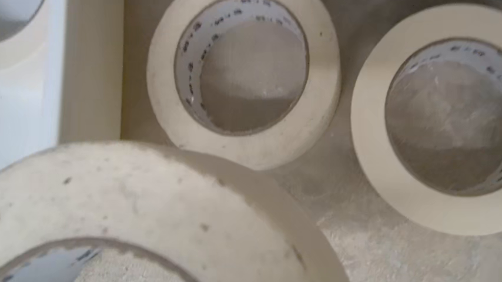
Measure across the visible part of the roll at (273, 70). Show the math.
Actual size ≈ 11.5 cm
Edges: (153, 36), (339, 90)
Size in pixels = √((339 - 153)² + (90 - 36)²) = 194 px
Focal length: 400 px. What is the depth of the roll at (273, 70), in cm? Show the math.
Depth = focal length × actual size / size in pixels = 400 × 11.5 / 194 = 23.7 cm
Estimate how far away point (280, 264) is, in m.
0.077
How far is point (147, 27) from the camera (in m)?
0.279
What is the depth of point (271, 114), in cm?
25.9
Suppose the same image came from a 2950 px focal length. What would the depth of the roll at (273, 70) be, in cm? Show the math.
Depth = focal length × actual size / size in pixels = 2950 × 11.5 / 194 = 174.9 cm
